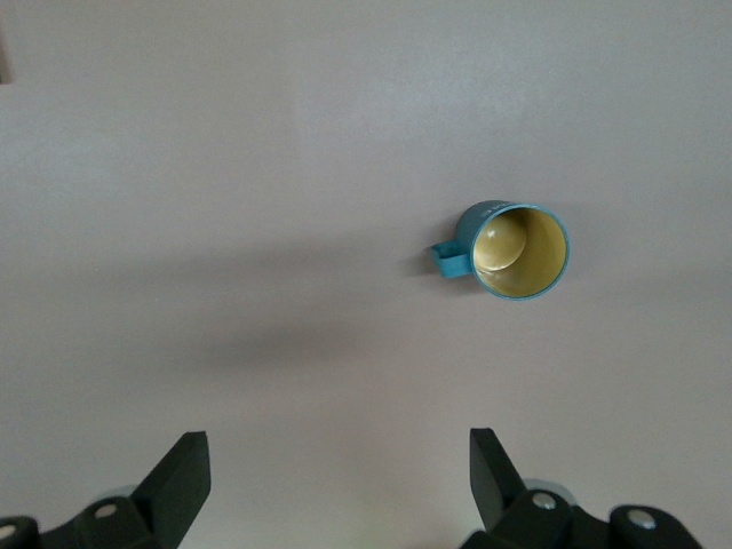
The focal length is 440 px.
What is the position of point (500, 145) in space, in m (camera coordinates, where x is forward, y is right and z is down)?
(0.437, 0.130, -0.129)

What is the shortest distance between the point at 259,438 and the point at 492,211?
364mm

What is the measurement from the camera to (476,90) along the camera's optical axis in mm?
424

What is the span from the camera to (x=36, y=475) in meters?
0.523

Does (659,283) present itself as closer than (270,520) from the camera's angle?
Yes

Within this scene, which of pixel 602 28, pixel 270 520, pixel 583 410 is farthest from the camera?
pixel 270 520

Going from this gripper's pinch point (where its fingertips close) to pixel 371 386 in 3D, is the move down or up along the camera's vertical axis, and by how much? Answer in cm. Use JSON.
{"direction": "down", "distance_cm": 6.3}

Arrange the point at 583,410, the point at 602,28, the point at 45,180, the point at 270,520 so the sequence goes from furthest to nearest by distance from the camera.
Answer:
1. the point at 270,520
2. the point at 583,410
3. the point at 45,180
4. the point at 602,28

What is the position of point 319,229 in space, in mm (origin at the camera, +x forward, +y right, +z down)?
(455, -50, -48)

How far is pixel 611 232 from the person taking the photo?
0.457 metres

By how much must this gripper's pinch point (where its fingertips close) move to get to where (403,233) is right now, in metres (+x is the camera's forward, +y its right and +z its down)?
(0.294, 0.046, -0.103)

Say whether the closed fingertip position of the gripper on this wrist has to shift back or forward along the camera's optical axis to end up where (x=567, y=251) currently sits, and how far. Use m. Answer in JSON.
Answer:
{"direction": "forward", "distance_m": 0.201}

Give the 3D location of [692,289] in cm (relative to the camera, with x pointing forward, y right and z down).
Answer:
(47.2, 34.9, 1.5)

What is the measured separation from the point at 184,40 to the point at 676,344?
59.9cm

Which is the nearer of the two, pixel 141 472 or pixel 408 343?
pixel 408 343

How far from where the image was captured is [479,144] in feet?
1.432

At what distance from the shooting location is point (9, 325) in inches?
18.85

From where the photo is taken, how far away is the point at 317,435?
0.512m

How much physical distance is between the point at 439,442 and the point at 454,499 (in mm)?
82

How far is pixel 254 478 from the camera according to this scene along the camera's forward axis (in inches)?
20.70

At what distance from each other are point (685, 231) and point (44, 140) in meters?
0.657

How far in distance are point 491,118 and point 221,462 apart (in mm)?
484

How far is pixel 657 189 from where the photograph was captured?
0.446m

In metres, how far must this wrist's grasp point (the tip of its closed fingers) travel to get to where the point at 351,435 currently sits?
0.370

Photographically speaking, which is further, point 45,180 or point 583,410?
point 583,410

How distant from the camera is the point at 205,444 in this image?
154 mm

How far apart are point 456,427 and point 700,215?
343mm
